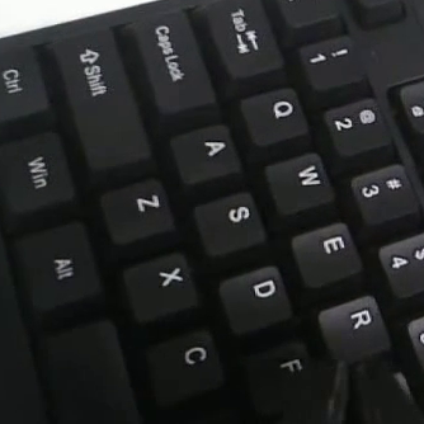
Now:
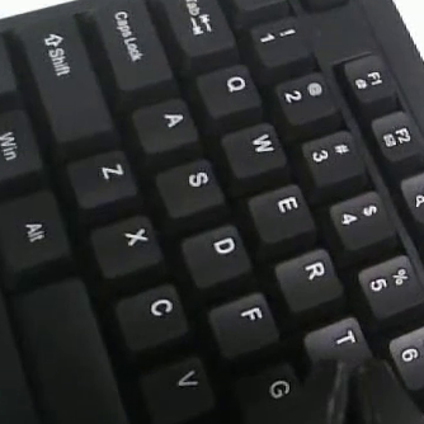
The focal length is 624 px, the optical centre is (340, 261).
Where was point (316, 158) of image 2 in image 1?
[366, 193]
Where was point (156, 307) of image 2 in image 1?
[190, 355]
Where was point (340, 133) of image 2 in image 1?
[393, 167]
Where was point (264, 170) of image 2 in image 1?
[310, 206]
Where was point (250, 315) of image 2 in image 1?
[290, 367]
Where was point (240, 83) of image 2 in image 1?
[287, 108]
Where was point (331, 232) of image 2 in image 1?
[380, 277]
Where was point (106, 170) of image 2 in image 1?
[141, 202]
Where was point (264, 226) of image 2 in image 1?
[308, 268]
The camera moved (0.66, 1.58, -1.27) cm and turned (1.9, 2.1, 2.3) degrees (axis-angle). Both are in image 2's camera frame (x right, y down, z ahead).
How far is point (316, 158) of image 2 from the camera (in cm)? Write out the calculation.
Match in image 1: (366, 193)
Lens distortion: small
With the camera's turn undone = (366, 193) rotated by (-1.9, -2.1, -2.3) degrees = (341, 213)
Shift in y = 213 − 158 = 55 px
Pixels from centre = 213 − 261 = -48 px
Depth = (focal length × move down − pixels from centre × move ahead) / shift = (624 × 1.58 − (-48) × (-1.27)) / 55 = (985.92 − 60.96) / 55 = 924.96 / 55 = 16.8 cm
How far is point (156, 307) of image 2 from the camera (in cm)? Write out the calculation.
Match in image 1: (190, 355)
Lens distortion: small
With the camera's turn undone = (190, 355) rotated by (-1.9, -2.1, -2.3) degrees = (169, 384)
Shift in y = 384 − 307 = 77 px
Pixels from centre = 384 − 261 = 123 px
Depth = (focal length × move down − pixels from centre × move ahead) / shift = (624 × 1.58 − 123 × (-1.27)) / 77 = (985.92 − (-156.21)) / 77 = 1142.13 / 77 = 14.8 cm
